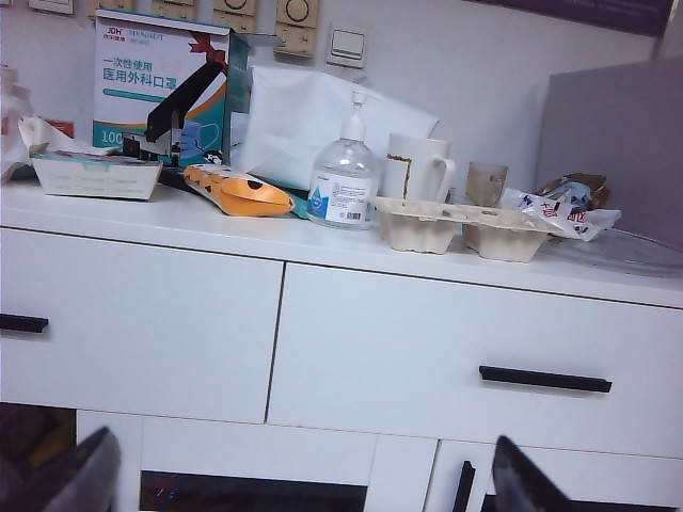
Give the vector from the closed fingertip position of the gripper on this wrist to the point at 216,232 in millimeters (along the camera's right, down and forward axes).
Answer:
(-123, -60, 390)

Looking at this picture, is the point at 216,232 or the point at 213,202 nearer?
the point at 216,232

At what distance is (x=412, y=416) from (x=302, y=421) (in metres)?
0.122

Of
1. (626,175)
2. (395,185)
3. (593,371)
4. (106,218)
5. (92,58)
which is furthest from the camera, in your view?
(92,58)

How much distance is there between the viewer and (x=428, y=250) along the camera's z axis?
52.5 centimetres

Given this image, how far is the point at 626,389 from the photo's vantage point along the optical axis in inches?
21.78

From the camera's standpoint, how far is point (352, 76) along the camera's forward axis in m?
1.136

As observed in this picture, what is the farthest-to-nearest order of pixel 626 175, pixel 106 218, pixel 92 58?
pixel 92 58
pixel 626 175
pixel 106 218

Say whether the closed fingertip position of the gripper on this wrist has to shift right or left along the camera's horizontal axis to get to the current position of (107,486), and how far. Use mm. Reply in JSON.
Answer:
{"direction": "left", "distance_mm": 32}

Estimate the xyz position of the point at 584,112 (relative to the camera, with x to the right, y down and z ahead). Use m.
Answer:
(0.502, -0.301, 1.036)

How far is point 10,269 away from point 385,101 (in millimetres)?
492

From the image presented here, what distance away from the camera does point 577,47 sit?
115.8 centimetres

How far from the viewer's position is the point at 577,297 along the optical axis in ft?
1.708

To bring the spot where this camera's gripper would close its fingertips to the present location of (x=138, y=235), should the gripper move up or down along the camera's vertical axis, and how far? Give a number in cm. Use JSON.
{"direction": "up", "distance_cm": 5.6}

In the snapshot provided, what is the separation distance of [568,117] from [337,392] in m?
0.885

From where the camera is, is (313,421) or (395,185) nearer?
(313,421)

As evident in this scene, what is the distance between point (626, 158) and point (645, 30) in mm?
465

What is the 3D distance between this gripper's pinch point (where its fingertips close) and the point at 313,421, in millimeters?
465

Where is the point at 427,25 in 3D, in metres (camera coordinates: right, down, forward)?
(0.183, -0.527, 1.119)

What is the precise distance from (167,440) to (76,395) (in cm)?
10.4

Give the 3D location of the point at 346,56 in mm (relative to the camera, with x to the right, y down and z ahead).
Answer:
(-3, -456, 1117)

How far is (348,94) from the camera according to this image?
0.695 meters

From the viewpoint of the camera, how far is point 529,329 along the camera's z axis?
525 millimetres

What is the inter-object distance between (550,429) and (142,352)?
458 mm

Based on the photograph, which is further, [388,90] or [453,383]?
[388,90]

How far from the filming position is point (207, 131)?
2.948ft

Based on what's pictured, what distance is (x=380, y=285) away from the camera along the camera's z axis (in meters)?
0.501
